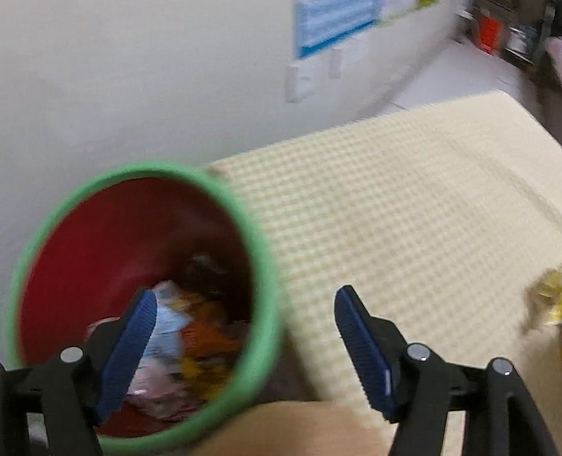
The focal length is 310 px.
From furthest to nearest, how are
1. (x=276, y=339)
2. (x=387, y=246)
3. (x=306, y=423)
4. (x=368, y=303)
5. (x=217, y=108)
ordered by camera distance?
(x=217, y=108) → (x=387, y=246) → (x=368, y=303) → (x=276, y=339) → (x=306, y=423)

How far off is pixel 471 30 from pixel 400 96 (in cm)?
134.5

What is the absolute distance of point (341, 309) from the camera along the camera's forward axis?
0.105m

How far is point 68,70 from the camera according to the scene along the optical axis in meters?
0.254

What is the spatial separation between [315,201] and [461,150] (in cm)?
21.5

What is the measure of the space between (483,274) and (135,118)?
0.448 m

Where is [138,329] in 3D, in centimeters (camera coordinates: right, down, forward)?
(-4.6, 3.4, 9.2)

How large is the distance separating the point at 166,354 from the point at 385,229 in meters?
0.261

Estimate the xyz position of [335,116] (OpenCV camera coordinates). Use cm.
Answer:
(16.4, -32.1, 86.3)

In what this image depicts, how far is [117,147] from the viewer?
37.2cm

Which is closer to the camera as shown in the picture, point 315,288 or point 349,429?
point 349,429

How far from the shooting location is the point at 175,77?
0.381m

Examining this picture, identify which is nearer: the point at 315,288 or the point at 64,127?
the point at 315,288

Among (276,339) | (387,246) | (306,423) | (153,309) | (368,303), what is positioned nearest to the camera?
(153,309)

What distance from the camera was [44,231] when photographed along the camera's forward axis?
9.41 inches

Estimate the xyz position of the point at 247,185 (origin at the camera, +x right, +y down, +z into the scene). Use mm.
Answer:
(-32, -42, 302)

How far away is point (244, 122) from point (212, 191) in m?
0.359

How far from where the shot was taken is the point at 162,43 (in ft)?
1.086

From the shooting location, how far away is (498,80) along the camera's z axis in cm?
145.1

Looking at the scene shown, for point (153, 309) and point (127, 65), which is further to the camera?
point (127, 65)

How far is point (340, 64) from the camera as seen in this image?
714 millimetres

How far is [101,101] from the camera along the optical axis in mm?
313

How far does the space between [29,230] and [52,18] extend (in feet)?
0.893
